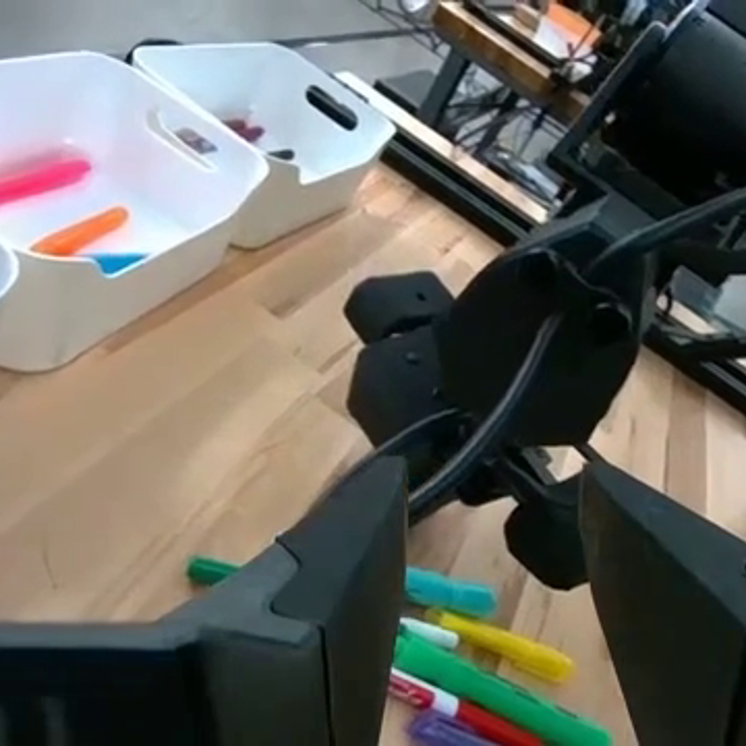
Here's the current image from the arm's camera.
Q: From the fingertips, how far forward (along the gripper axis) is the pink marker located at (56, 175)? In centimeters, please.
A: 35.3 cm
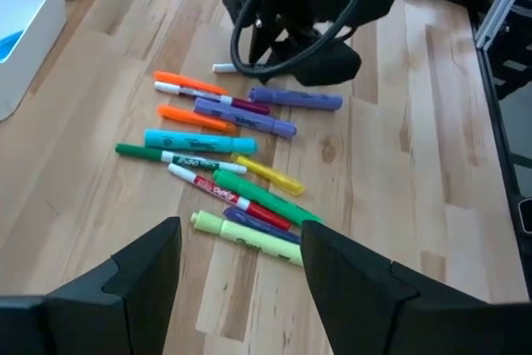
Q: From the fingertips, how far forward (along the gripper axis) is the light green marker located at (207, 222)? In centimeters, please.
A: 17.6 cm
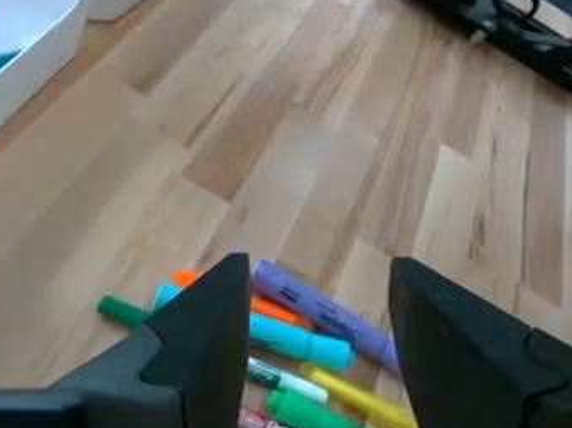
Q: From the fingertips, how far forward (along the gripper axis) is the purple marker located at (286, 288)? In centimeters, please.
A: 19.2 cm
